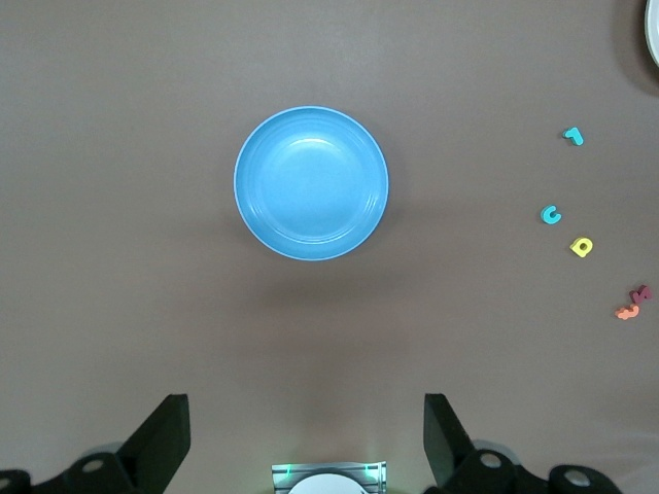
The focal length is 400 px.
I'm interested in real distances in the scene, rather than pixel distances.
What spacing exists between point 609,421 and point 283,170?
66.4 cm

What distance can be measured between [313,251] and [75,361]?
0.41m

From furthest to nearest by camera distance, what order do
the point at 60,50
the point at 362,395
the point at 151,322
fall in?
the point at 362,395 → the point at 151,322 → the point at 60,50

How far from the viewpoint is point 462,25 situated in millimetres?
477

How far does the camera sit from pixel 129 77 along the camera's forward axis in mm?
490

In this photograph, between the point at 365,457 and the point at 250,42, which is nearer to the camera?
the point at 250,42

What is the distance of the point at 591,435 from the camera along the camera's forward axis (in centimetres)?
66.4

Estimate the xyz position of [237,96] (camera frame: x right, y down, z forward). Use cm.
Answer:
(-12.0, -19.5, 49.9)

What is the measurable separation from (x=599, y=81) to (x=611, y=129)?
0.06 metres

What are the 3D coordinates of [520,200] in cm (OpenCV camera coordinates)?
(25.6, -7.0, 54.2)

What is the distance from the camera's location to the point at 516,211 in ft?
1.80

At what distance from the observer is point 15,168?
0.52 meters

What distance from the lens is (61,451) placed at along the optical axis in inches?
26.04

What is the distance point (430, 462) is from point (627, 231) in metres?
0.58

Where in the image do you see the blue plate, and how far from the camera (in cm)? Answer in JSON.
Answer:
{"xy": [311, 184], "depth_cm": 52.6}

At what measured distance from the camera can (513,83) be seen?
0.50 m

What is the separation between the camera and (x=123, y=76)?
490 millimetres

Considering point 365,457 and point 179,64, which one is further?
point 365,457
